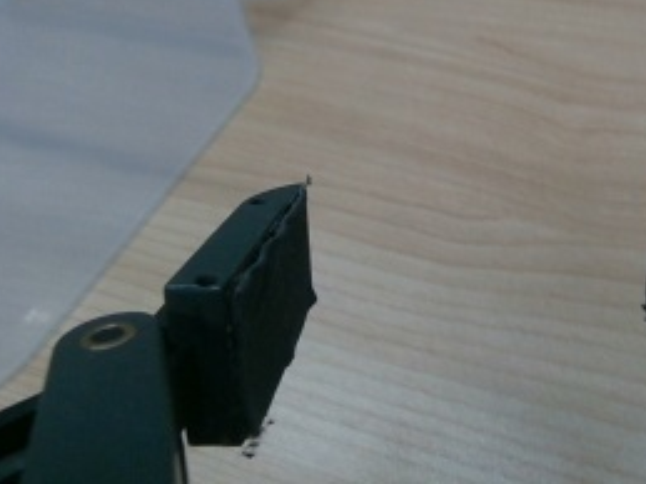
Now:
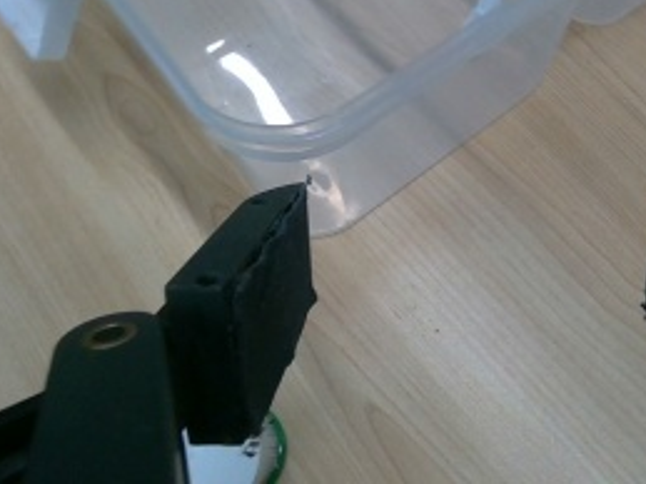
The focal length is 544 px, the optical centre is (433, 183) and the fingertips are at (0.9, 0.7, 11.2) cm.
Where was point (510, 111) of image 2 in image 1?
[233, 116]
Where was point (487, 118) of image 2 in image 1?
[205, 136]
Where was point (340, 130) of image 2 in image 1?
out of view
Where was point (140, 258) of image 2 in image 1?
out of view
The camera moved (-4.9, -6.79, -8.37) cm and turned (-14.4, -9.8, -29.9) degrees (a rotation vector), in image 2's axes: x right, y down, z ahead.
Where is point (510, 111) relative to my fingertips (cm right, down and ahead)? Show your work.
In image 1: (233, 116)
Lens distortion: small
With the camera's turn undone = (233, 116) rotated by (14.4, 9.8, 29.9) degrees = (415, -92)
Shift in y = -92 − 111 = -203 px
Pixels from centre = -92 − 183 = -275 px
Depth = (focal length × move down − pixels from centre × move ahead) / shift = (544 × (-6.79) − (-275) × (-8.37)) / (-203) = (-3693.76 − 2301.75) / (-203) = -5995.51 / (-203) = 29.5 cm
Right of the camera = (x − centre x) × depth / focal length = (510 − 433) × 29.5 / 544 = 4.2 cm
Down from the camera = (y − centre y) × depth / focal length = (111 − 183) × 29.5 / 544 = -3.9 cm
Offset = (right, down, depth) − fingertips = (4.2, -3.9, 29.5) − (0.9, 0.7, 11.2) = (3.3, -4.6, 18.3) cm
Between the fingers? no
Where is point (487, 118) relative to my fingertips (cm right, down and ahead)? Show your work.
In image 1: (205, 136)
Lens distortion: small
With the camera's turn undone = (205, 136) rotated by (14.4, 9.8, 29.9) degrees = (381, -86)
Shift in y = -86 − 118 = -204 px
Pixels from centre = -86 − 183 = -269 px
Depth = (focal length × move down − pixels from centre × move ahead) / shift = (544 × (-6.79) − (-269) × (-8.37)) / (-204) = (-3693.76 − 2251.53) / (-204) = -5945.29 / (-204) = 29.1 cm
Right of the camera = (x − centre x) × depth / focal length = (487 − 433) × 29.1 / 544 = 2.9 cm
Down from the camera = (y − centre y) × depth / focal length = (118 − 183) × 29.1 / 544 = -3.5 cm
Offset = (right, down, depth) − fingertips = (2.9, -3.5, 29.1) − (0.9, 0.7, 11.2) = (2.0, -4.2, 17.9) cm
Between the fingers? no
